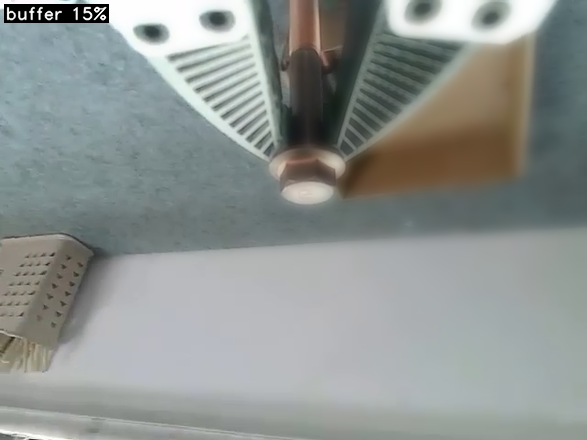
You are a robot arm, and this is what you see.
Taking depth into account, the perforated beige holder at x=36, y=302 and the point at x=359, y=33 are 62.7 cm apart.
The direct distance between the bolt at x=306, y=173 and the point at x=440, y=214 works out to 40.0 cm.
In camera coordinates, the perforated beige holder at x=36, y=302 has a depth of 57.1 cm.
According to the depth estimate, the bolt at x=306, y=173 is 11.0 cm from the camera.
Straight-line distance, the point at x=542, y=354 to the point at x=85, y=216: 57.9 cm.
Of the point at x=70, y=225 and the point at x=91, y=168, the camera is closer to the point at x=91, y=168.
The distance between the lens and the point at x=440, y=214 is 47.4 cm.
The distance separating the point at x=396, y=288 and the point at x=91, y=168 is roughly 38.5 cm.
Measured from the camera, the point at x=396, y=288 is 49.1 cm away.
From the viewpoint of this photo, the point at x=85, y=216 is 58.2 cm away.
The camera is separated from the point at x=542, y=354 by 40.5 cm.
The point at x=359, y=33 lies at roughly 8.7 cm from the camera.
